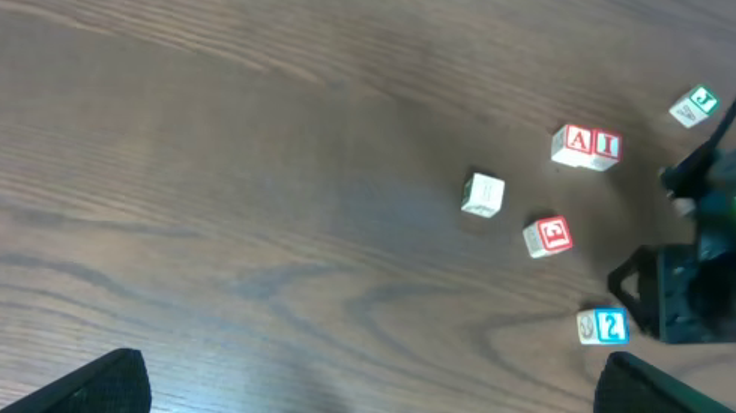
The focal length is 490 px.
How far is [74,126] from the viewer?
0.455 metres

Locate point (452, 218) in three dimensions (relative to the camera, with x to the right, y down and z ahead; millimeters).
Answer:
(83, 12, 477)

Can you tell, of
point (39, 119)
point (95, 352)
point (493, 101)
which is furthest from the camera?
point (493, 101)

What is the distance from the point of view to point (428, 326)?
44.2 cm

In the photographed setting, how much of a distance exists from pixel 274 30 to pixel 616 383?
0.500 m

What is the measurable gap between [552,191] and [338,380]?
0.925 ft

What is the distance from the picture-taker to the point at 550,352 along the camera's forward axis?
1.475 ft

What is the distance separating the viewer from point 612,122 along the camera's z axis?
536mm

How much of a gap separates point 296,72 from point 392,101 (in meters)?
0.103

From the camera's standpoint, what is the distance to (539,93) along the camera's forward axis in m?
0.536

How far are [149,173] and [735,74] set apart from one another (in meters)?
0.672

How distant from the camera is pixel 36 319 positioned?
40.2 centimetres

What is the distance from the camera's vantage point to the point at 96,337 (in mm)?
404

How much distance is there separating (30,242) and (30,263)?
0.061 ft

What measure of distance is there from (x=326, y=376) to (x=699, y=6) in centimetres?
63.3

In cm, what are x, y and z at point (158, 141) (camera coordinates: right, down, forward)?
(-19.8, -6.1, 46.1)

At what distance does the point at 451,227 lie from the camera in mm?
474

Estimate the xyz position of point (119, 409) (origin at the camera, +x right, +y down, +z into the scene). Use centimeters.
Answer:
(-4.4, 3.6, 8.6)

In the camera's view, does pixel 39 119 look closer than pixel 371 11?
Yes

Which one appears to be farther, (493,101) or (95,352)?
(493,101)

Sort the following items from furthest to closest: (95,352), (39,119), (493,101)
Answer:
(493,101) > (39,119) > (95,352)

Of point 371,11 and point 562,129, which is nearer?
point 562,129

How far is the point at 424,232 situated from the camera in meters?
0.469
